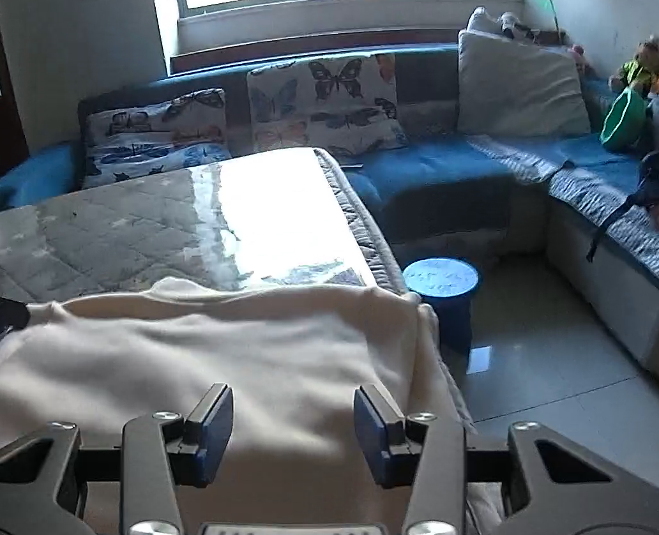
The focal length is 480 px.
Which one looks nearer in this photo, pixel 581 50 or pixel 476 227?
pixel 476 227

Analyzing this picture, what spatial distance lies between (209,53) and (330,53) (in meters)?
0.62

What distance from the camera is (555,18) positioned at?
2143mm

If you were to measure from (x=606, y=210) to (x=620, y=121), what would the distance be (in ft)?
1.90

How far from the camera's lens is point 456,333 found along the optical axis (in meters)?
1.22

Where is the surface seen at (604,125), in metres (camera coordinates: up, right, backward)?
(0.577, 1.124, -1.633)

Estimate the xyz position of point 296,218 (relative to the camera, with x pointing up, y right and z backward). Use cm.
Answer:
(4.7, -3.1, -44.7)

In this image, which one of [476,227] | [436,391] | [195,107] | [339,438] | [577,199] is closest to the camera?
[339,438]

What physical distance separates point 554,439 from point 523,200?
5.055 ft

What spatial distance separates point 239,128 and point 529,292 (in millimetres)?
1279

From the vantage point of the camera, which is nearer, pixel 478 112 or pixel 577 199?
pixel 577 199

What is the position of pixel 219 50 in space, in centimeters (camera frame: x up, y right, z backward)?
(108.5, -52.9, -213.7)

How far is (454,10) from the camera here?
8.170 ft

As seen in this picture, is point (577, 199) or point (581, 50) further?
point (581, 50)

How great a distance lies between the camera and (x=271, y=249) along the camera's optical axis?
39.3cm

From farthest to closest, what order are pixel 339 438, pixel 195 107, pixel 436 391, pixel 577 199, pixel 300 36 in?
1. pixel 300 36
2. pixel 195 107
3. pixel 577 199
4. pixel 436 391
5. pixel 339 438

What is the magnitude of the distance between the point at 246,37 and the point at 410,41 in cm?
90.6

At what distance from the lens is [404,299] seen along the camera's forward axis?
25.1 centimetres

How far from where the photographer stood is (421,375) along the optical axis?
0.22 meters

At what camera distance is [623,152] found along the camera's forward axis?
4.905 feet

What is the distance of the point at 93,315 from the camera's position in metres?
0.28

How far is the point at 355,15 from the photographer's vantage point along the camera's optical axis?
2445 millimetres

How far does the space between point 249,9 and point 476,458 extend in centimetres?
276.2
